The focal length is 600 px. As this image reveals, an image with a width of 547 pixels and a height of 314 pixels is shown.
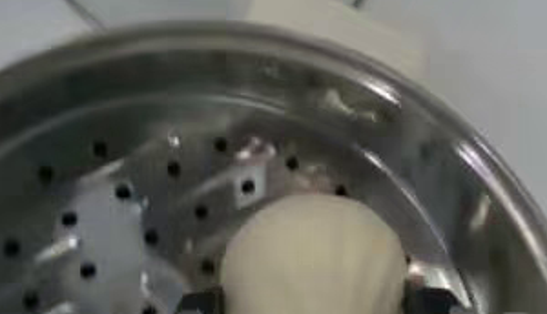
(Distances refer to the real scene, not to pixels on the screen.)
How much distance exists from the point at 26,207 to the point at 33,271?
1.04 inches

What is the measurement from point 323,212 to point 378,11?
0.297 meters

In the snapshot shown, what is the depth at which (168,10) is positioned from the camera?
442 millimetres

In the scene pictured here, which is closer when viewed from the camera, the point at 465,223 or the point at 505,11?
the point at 465,223

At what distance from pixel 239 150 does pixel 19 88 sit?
0.326ft

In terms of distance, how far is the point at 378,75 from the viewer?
0.227 meters

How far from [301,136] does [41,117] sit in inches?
4.46

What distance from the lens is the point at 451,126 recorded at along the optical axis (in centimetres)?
23.3

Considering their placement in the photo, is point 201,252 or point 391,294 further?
point 201,252

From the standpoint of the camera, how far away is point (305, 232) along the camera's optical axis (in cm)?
22.7

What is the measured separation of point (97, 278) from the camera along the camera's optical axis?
0.837ft

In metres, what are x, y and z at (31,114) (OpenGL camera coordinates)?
(-0.095, 0.017, -0.238)

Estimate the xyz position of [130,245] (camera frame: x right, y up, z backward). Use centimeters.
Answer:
(-6.2, -3.8, -26.1)

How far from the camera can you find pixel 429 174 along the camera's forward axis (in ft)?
0.841

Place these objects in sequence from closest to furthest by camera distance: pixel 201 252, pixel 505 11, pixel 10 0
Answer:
pixel 201 252, pixel 10 0, pixel 505 11

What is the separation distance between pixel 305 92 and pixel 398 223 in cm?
7.9

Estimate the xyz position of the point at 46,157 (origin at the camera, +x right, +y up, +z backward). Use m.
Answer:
(-0.095, 0.000, -0.254)

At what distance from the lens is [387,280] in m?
0.226

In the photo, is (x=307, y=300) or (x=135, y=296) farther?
(x=135, y=296)

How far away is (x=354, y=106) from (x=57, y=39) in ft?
0.840

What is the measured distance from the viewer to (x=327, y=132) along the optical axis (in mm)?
276

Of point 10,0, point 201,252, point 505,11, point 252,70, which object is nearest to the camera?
point 252,70

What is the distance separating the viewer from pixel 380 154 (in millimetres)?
270
